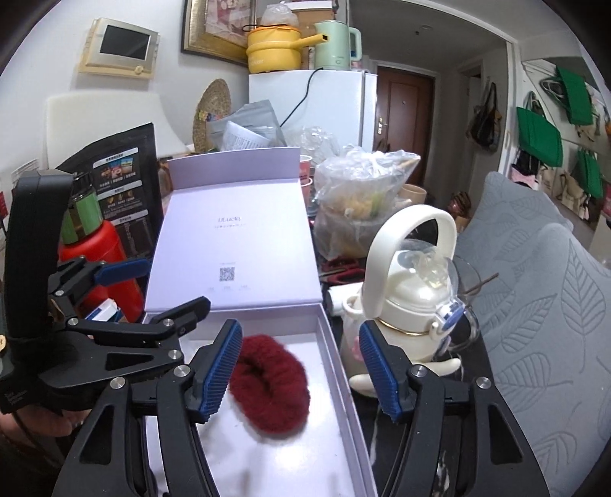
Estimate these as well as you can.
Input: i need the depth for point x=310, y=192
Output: 40.2cm
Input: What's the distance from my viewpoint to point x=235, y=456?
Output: 16.2cm
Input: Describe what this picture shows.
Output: Black gripper jaws with blue pads reach over a cluttered table in a home, where a fluffy dark red ring lies in an open pale box next to a white bottle with a large handle.
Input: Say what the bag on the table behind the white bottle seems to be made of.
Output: It seems to be made of clear plastic.
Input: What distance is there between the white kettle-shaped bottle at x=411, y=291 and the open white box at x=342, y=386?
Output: 11.1cm
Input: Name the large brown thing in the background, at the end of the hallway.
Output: A door
